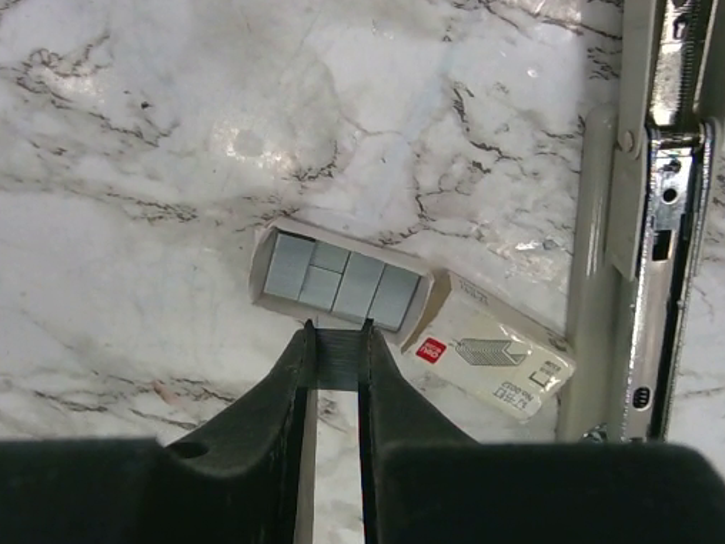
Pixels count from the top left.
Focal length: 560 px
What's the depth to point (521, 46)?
16.5 cm
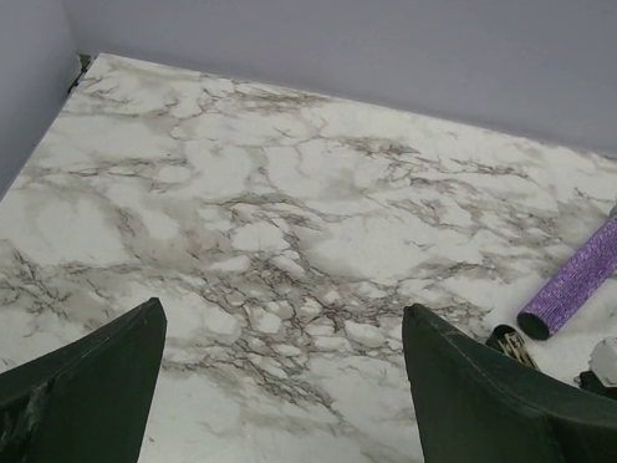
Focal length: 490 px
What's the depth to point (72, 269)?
45.5 cm
